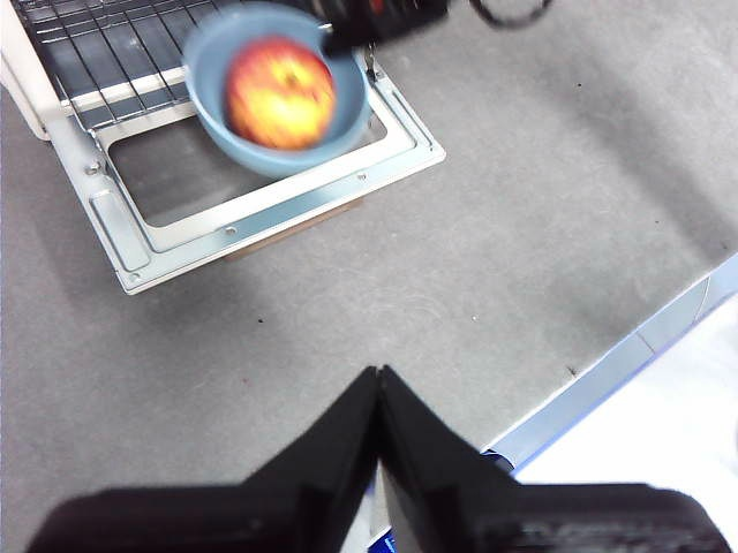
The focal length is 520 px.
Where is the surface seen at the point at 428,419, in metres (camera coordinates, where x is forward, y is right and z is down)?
(0.100, 0.010, 0.027)

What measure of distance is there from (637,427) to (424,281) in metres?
0.230

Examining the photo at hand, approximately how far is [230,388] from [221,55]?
258 mm

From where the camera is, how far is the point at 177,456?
37.3 centimetres

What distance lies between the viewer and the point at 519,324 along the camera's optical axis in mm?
470

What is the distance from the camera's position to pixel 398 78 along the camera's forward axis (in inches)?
22.04

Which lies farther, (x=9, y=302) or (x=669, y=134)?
(x=669, y=134)

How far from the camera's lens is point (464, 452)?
0.087m

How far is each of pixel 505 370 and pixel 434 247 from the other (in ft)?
0.419

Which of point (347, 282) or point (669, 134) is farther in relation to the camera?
point (669, 134)

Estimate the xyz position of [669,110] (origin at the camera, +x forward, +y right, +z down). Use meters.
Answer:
(0.625, 0.346, -0.199)

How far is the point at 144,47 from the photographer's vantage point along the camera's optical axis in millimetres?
416

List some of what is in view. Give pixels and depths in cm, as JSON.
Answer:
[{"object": "bowl", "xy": [209, 86], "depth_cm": 40.3}, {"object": "table", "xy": [461, 265], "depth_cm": 48.3}]

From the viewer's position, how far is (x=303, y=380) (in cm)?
41.2

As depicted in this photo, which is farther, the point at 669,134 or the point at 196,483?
the point at 669,134

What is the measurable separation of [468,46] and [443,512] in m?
0.619

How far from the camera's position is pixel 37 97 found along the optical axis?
388mm

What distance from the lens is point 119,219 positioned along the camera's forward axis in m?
0.391
